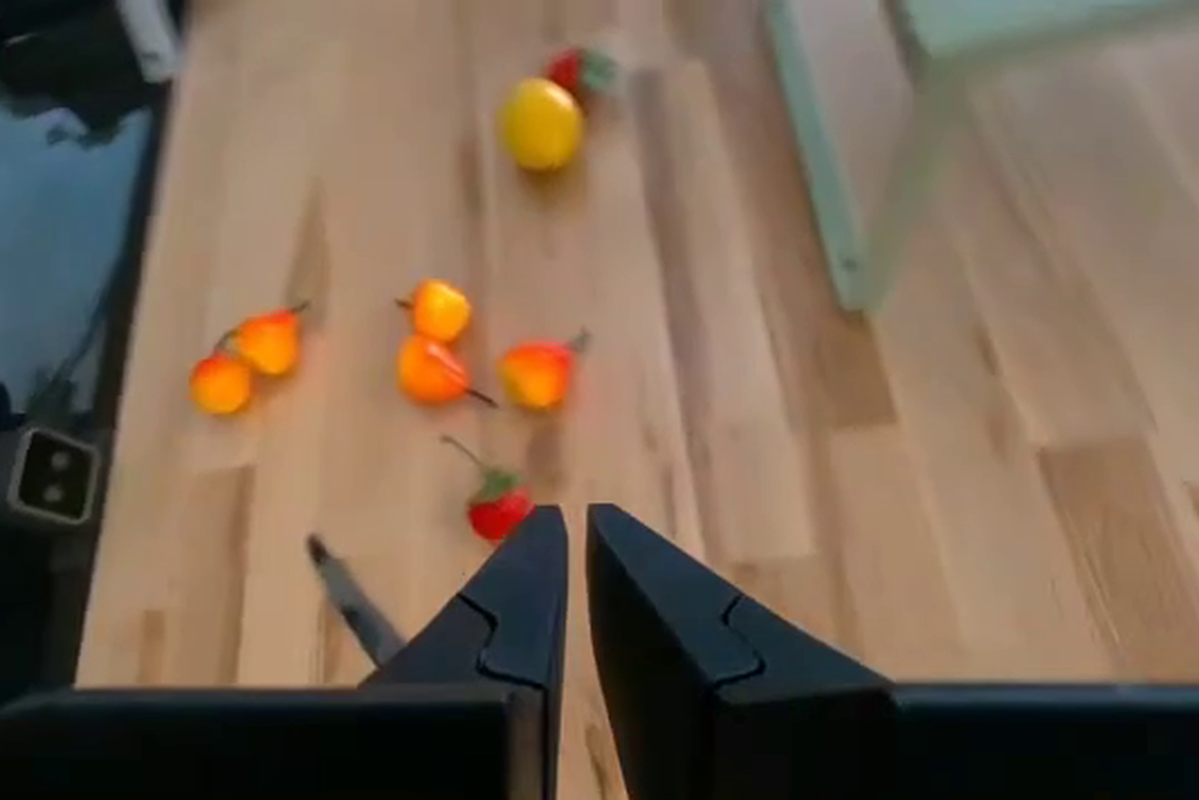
Prompt: How wide does the hand have to open to take the yellow lemon?
Response: I'd say 41 millimetres.

Prompt: How far does the camera sit from the strawberry near (497, 506)?
Response: Somewhere near 317 millimetres.

Prompt: How far back from the lens is the yellow lemon?
Response: I'd say 373 millimetres.

Prompt: Based on this photo, what's the distance between the strawberry near (497, 506) and the yellow lemon near (542, 122)?
Response: Roughly 199 millimetres.

